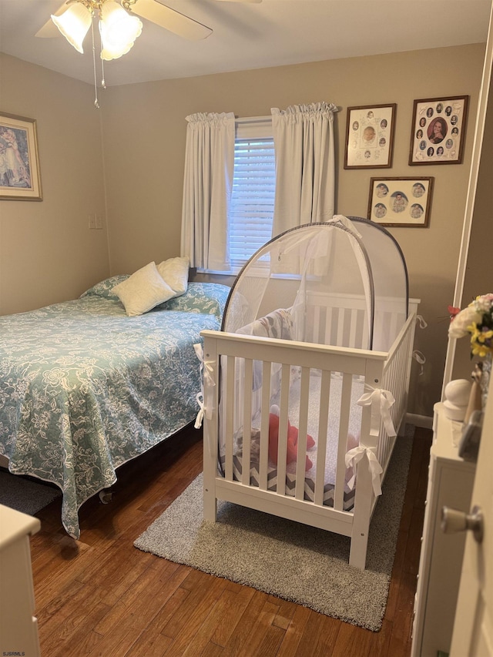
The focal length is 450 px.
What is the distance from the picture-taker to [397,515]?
86.7 inches

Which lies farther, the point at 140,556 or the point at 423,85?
the point at 423,85

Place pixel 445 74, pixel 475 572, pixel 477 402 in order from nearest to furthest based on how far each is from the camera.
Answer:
pixel 475 572
pixel 477 402
pixel 445 74

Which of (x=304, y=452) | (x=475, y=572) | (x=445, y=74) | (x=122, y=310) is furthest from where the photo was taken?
(x=122, y=310)

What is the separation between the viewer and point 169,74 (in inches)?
136

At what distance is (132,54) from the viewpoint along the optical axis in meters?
3.08

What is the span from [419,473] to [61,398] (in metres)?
2.00

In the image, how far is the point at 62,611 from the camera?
1.66m

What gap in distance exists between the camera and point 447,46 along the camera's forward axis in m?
2.74

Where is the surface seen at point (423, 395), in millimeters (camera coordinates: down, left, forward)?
(476, -1256, 3174)

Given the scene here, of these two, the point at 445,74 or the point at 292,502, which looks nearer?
the point at 292,502

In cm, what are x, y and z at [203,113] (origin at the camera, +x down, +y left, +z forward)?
(-164, 33, 341)

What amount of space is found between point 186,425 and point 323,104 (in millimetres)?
2322

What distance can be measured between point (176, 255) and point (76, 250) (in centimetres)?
86

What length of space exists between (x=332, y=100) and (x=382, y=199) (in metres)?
0.77

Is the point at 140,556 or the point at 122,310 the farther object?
the point at 122,310

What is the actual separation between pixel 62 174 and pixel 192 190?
3.56 ft

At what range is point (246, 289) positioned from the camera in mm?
2191

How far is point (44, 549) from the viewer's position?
6.43ft

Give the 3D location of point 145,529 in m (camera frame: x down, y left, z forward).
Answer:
(0.94, 0.47, 2.09)

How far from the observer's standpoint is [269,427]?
203 cm

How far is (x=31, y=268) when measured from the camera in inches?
138

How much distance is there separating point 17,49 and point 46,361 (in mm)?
2295
